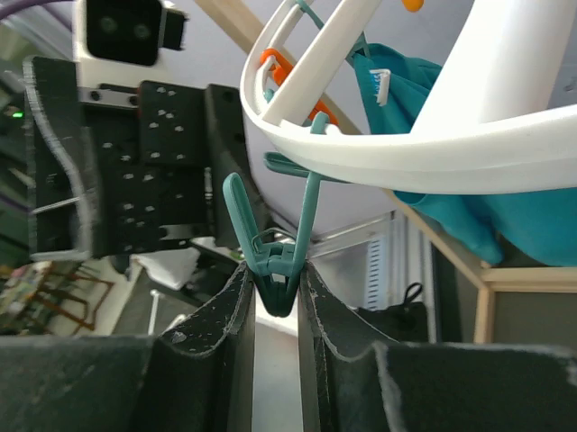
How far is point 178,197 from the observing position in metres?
0.21

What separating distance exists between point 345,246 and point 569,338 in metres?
0.42

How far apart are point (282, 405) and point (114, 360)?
0.70 meters

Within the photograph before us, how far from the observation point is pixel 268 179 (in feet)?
2.38

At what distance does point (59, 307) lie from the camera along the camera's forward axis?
363.0 centimetres

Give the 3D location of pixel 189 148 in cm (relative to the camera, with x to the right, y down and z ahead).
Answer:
(-5.8, -4.2, 20.9)

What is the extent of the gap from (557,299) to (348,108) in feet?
1.23

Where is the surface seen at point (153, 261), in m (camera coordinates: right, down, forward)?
(-0.191, 0.060, 0.499)

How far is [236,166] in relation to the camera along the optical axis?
0.609 feet

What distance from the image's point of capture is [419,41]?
45.1 centimetres

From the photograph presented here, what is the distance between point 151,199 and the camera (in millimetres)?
199

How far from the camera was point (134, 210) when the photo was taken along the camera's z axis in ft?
0.64

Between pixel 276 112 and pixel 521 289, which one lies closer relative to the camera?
pixel 276 112

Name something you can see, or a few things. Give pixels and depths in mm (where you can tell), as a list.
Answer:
- teal clip (269, 256): 124 mm
- hanger (406, 153)
- teal cloth (469, 207)

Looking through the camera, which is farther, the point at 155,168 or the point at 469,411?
the point at 155,168

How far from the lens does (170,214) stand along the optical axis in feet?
0.67

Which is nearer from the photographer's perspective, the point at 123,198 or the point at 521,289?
the point at 123,198

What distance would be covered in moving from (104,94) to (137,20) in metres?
0.05
